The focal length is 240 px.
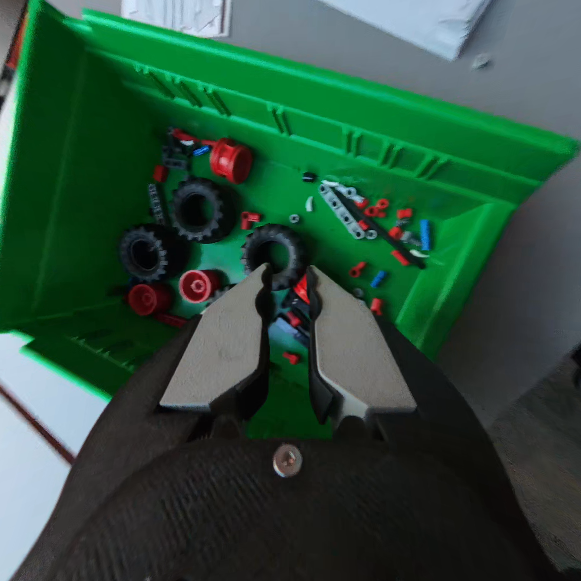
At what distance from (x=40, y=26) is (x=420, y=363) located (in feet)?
0.849

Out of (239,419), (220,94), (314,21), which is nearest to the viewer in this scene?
(239,419)

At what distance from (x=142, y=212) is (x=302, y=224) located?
160 mm

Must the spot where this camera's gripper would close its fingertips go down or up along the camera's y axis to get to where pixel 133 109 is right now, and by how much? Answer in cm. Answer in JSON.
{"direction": "up", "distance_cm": 13.2}

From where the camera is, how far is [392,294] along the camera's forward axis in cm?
20.7

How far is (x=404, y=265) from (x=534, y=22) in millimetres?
188

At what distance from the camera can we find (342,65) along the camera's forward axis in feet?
0.656

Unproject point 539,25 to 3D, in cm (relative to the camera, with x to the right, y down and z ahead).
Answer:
(17.5, -18.7, 17.2)

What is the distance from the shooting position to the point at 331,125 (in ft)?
0.447

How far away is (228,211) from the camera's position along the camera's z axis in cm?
21.3

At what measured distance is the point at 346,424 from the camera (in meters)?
0.059

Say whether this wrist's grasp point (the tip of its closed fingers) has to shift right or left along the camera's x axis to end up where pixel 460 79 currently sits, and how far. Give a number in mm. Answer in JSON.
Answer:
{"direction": "right", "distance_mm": 129}

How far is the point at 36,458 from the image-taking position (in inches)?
12.61

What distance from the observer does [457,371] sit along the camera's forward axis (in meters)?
0.205

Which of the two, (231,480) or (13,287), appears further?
(13,287)

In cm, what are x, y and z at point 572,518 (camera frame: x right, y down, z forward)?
(99.7, 80.4, 86.1)

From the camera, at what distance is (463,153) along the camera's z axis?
12.0 cm

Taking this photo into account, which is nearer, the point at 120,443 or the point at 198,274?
the point at 120,443

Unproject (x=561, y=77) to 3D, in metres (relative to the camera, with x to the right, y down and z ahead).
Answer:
(0.191, -0.150, 0.172)

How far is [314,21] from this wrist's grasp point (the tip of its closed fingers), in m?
0.213

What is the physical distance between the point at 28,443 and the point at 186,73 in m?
0.469

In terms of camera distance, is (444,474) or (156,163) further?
(156,163)

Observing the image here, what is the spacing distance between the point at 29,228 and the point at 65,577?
21.7 centimetres

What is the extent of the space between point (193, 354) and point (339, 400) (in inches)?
1.84

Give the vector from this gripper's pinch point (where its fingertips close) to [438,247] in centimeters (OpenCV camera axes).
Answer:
(11.5, -1.8, 3.6)

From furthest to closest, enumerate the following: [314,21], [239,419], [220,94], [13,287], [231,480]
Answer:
[314,21], [13,287], [220,94], [239,419], [231,480]

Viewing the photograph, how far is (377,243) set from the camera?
205mm
